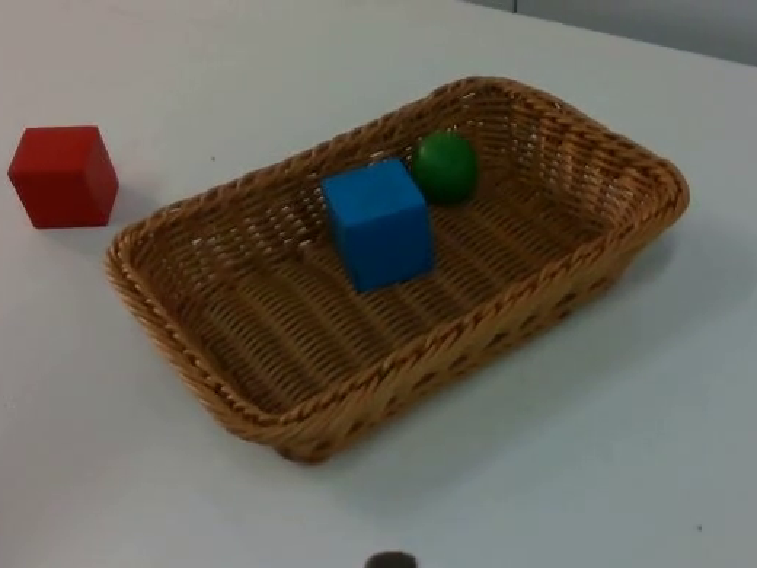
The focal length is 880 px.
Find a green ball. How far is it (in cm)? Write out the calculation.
Location: (446, 159)
Opposite edges: (445, 131), (445, 204)
Size in pixels = 204 - 131 = 73 px
Real size ≈ 4.5 cm
Distance = focal length × real size / size in pixels = 880 × 4.5 / 73 = 54.2 cm
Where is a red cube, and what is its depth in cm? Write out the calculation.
Location: (61, 171)
Opposite edges: (10, 179), (115, 175)
Size in pixels = √((115 - 10)² + (179 - 175)²) = 105 px
Real size ≈ 6.5 cm
Distance = focal length × real size / size in pixels = 880 × 6.5 / 105 = 54.5 cm
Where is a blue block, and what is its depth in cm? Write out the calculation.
Location: (379, 211)
Opposite edges: (364, 167), (397, 281)
Size in pixels = √((397 - 364)² + (281 - 167)²) = 119 px
Real size ≈ 6.8 cm
Distance = focal length × real size / size in pixels = 880 × 6.8 / 119 = 50.3 cm
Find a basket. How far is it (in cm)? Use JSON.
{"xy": [233, 280], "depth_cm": 53.1}
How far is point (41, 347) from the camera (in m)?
0.512
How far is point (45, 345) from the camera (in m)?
0.513
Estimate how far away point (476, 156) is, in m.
0.569
